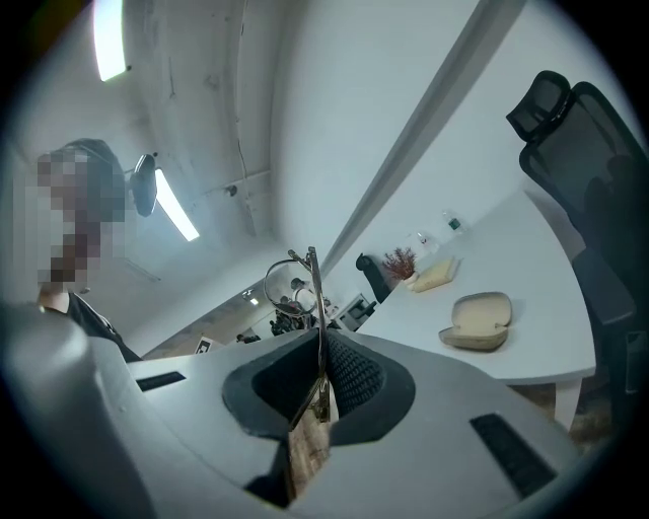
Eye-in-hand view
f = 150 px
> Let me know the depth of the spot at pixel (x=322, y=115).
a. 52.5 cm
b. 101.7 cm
b.
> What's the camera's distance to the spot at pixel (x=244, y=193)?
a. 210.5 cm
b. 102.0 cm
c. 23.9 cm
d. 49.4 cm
a.
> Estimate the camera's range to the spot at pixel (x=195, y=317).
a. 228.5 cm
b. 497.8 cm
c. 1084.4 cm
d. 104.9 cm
a.
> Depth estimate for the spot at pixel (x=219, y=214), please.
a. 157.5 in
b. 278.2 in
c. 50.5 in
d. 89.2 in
d.
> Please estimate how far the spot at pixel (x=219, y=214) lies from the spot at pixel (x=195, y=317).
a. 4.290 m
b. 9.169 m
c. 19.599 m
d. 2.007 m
d.
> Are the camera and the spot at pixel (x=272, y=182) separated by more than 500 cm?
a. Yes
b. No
b.
